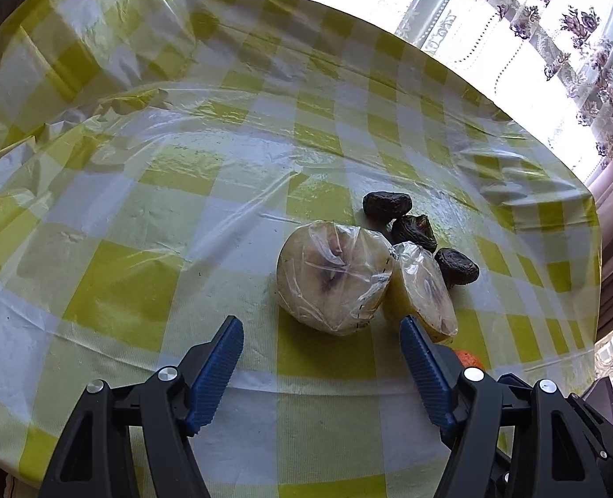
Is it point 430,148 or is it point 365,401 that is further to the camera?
point 430,148

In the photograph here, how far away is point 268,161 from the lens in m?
0.231

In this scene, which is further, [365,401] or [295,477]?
[365,401]

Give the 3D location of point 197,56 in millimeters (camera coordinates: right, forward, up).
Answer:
(-169, 312, 289)

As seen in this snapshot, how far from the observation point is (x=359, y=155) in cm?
30.2

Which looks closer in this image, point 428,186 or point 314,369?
point 314,369

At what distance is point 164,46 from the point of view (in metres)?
0.269

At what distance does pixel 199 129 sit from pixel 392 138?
11.39 inches

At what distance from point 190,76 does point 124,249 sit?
0.981 ft

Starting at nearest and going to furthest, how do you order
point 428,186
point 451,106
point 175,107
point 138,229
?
1. point 138,229
2. point 175,107
3. point 428,186
4. point 451,106

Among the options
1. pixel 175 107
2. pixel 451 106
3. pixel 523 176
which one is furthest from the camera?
pixel 451 106

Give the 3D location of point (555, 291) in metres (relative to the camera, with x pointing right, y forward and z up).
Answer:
(0.418, 0.312, -0.071)

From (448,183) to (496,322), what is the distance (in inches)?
9.33

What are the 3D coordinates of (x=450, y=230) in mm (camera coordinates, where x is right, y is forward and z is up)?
(159, 272, 21)

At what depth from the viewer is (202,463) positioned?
82 mm

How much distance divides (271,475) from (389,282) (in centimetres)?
11.2

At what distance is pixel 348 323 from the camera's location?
12.8cm

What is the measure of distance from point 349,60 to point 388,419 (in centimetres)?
52.1

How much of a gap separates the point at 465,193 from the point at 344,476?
0.411 meters

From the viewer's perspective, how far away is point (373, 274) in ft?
0.445

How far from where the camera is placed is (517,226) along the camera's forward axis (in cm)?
37.3

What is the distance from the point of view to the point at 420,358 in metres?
0.088

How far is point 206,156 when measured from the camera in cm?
20.8
